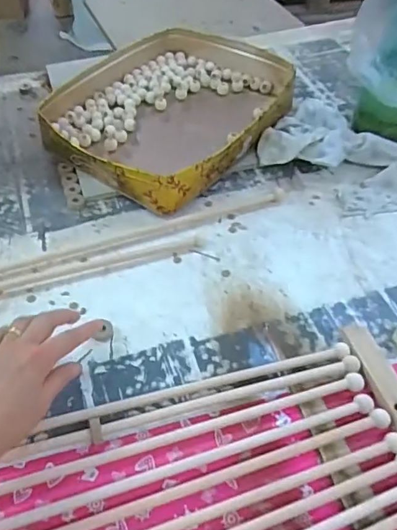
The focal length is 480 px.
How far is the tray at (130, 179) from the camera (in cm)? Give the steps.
Opposite edges: (97, 181), (238, 40)
True size ~ 32.3 cm
Apparent size = sqrt((238 - 97)**2 + (181 - 40)**2) = 199 px
Distance from the camera = focal length * true size / apparent size = 480 * 32.3 / 199 = 77.9 cm
